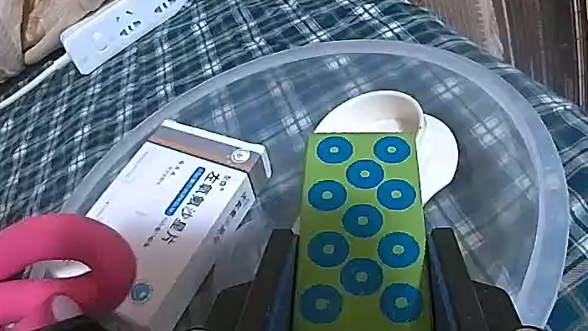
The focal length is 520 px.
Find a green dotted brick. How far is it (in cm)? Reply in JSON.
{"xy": [361, 286], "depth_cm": 10.9}
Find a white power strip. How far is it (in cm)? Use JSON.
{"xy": [123, 21], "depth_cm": 45.6}
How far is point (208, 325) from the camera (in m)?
0.086
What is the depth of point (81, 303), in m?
0.127
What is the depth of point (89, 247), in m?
0.131
